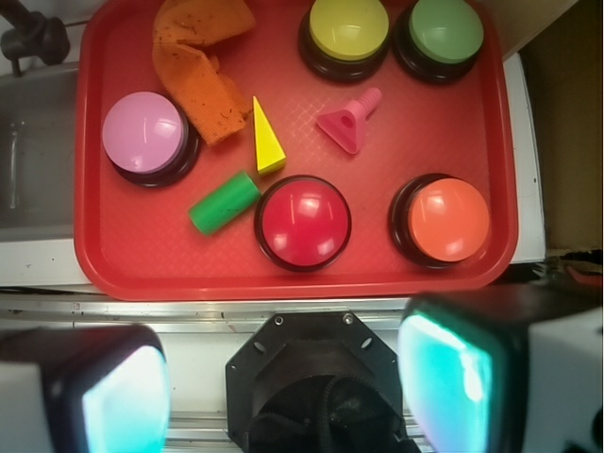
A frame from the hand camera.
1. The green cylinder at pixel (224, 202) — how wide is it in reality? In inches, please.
Something like 1.1 inches.
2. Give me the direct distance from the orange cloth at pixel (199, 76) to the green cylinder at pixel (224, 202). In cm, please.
Approximately 10.7 centimeters.
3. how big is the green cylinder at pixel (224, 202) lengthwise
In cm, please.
I'd put the green cylinder at pixel (224, 202) at 6.1 centimeters.
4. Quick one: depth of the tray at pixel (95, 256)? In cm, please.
27.9 centimeters.
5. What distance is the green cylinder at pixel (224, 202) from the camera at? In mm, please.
I'd estimate 262 millimeters.
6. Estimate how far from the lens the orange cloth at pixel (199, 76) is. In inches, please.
Somewhere near 10.1 inches.
